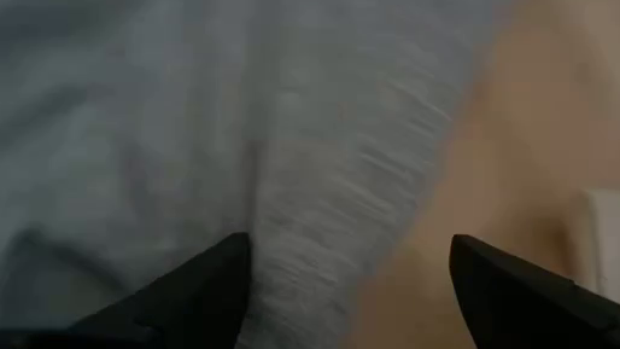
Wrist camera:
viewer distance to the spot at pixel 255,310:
107 mm
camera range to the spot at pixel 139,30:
132 mm
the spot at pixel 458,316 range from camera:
119 mm
